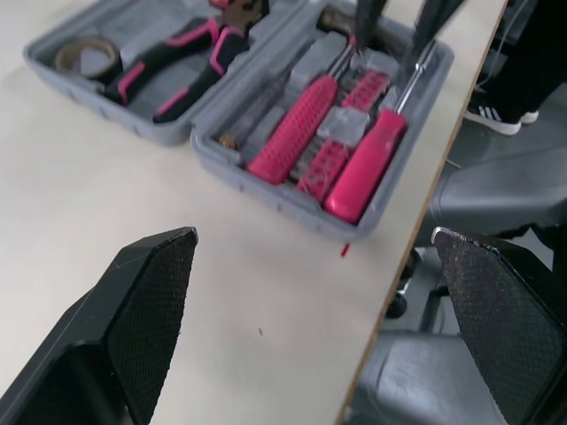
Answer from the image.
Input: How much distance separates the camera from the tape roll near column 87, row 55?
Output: The tape roll near column 87, row 55 has a depth from the camera of 9.3 inches.
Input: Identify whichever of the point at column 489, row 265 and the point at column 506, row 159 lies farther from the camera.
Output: Between the point at column 506, row 159 and the point at column 489, row 265, the one that lies farther from the camera is the point at column 506, row 159.
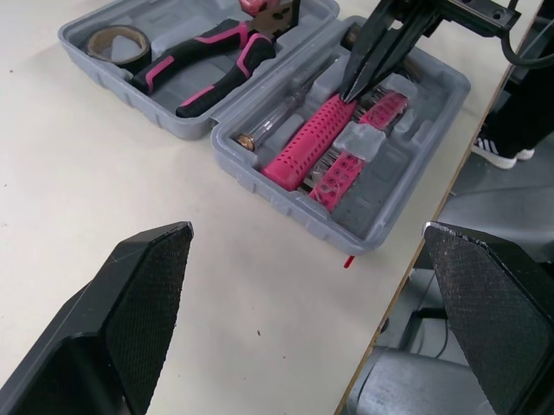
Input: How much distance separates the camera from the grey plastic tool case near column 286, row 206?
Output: The grey plastic tool case near column 286, row 206 has a depth from the camera of 7.7 inches.
